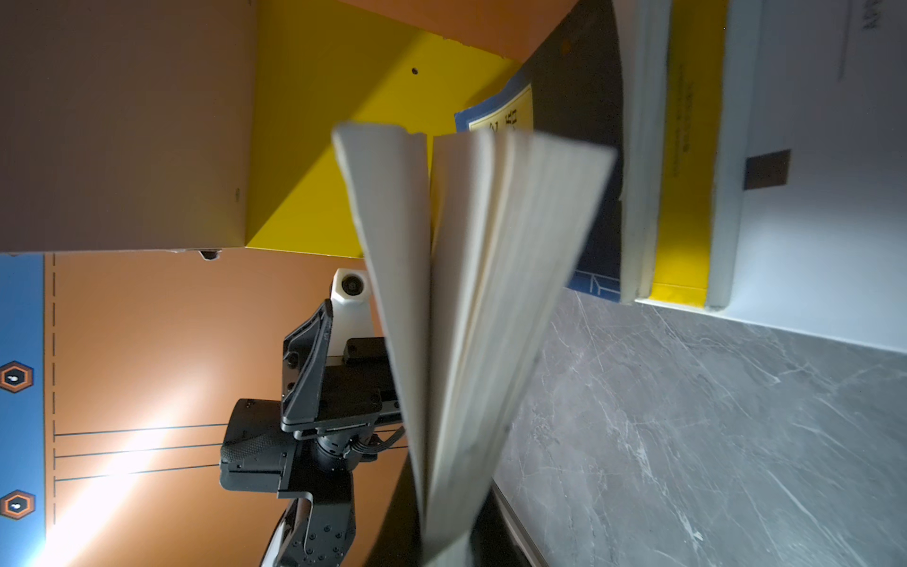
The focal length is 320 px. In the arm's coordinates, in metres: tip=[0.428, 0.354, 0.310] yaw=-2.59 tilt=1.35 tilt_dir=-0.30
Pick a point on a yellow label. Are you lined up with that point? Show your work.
Yellow label: pixel (515, 115)
Going straight down, the gripper lands: right of the picture
Error right in the picture ≈ -0.048 m
Error up in the picture ≈ 0.194 m
Picture right, in the arm's axes = (cos(yaw), sin(yaw)) = (cos(-2.59), sin(-2.59)) = (-0.852, -0.524)
Picture up, in the arm's axes = (-sin(yaw), cos(yaw)) = (0.524, -0.852)
Move = error right · picture right + error up · picture up = -0.048 · (-0.852, -0.524) + 0.194 · (0.524, -0.852) = (0.143, -0.140) m
Goal = tip + move = (0.428, 0.354) + (0.143, -0.140) = (0.571, 0.214) m
Length of the move = √(0.143² + (-0.140)²) = 0.200 m
Lined up (within 0.02 m)? 0.200 ≥ 0.02, so no
